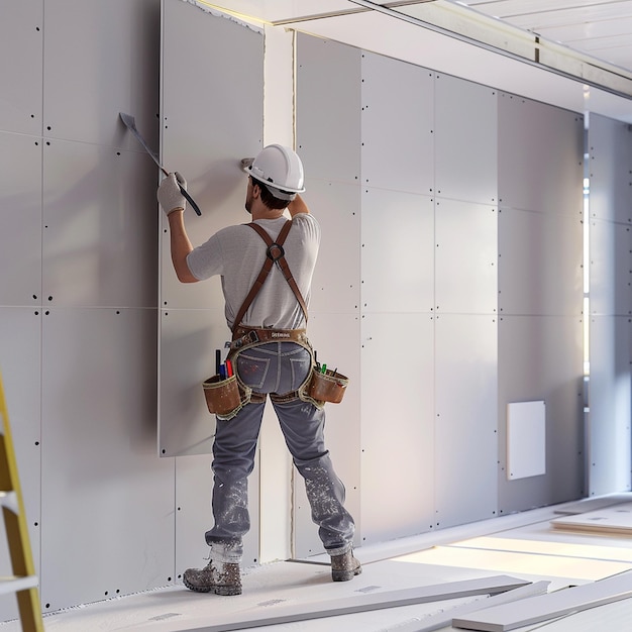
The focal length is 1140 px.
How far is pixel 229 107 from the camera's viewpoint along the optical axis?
4492mm

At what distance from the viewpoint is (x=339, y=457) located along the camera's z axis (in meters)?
5.17

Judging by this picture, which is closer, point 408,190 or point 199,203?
point 199,203

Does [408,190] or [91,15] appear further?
[408,190]

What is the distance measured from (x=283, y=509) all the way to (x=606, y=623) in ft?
5.31

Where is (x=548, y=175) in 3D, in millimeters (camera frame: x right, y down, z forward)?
(1377, -834, 6746)

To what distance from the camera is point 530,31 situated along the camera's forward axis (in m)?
5.52

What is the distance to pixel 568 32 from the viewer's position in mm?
5512

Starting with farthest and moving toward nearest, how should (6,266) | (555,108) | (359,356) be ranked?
(555,108)
(359,356)
(6,266)

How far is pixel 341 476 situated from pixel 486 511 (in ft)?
4.33

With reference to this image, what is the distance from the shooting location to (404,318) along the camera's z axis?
5.61 m

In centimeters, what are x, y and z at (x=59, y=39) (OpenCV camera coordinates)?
(-87, -94, 388)

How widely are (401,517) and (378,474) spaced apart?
294mm

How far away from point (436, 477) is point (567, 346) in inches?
61.0

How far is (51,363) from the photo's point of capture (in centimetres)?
386

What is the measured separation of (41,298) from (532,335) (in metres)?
3.52

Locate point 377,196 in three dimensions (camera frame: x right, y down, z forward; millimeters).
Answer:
(291, -570, 5434)

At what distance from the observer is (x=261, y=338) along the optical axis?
4164 millimetres

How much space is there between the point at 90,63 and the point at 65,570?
1.76 meters

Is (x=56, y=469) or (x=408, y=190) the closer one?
(x=56, y=469)

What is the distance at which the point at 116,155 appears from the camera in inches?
161

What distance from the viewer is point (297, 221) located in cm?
422

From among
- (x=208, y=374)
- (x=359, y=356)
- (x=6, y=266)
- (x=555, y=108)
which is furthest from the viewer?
(x=555, y=108)
